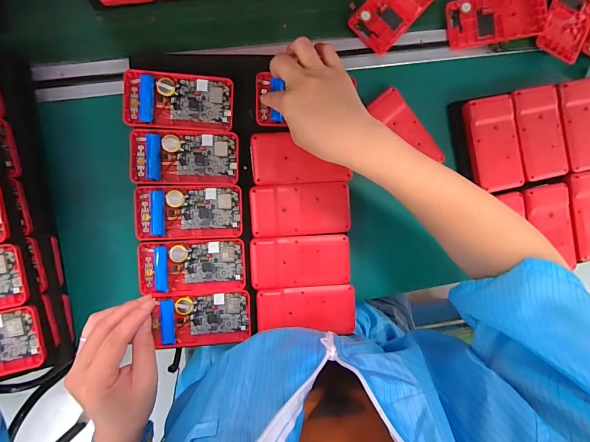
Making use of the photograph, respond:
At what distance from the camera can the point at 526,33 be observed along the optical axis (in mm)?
456

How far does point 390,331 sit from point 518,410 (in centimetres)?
26.5

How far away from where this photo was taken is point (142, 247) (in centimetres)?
41.3

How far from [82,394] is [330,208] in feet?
1.003

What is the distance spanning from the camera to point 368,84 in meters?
0.461

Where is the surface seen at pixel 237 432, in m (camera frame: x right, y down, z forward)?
(-0.047, 0.172, 0.290)

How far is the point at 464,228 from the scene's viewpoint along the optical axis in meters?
0.339

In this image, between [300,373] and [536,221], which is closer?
[300,373]

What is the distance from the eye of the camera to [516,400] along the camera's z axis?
261 mm

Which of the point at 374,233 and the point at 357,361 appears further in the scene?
the point at 374,233

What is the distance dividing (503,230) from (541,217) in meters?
0.186

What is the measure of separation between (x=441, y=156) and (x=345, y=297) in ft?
0.732

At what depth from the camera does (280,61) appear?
362mm

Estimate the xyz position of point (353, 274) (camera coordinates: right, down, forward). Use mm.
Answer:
(83, 76, 505)

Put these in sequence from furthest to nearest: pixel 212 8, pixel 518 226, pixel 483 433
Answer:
1. pixel 212 8
2. pixel 518 226
3. pixel 483 433

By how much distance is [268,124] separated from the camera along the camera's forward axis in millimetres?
423

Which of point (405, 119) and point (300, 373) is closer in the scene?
point (300, 373)

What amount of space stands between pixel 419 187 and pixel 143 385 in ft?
1.042

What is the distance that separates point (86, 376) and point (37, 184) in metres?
0.220

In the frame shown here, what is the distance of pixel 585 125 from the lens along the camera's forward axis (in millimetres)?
473

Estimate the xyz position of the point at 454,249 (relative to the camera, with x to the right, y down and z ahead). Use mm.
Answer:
(162, 28, 360)

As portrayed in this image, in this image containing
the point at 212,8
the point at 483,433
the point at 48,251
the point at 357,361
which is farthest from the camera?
the point at 212,8

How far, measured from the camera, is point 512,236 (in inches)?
13.40
